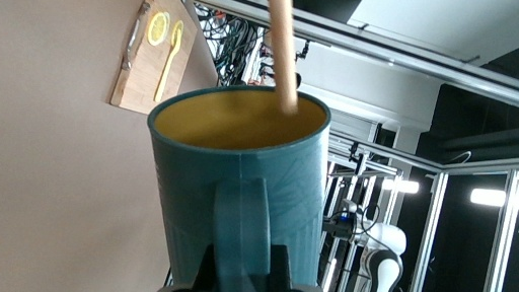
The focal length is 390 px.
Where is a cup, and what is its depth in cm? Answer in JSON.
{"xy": [241, 164], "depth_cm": 13.2}
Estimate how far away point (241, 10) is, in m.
0.779
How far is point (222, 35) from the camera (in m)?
1.381
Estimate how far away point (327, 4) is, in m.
1.293
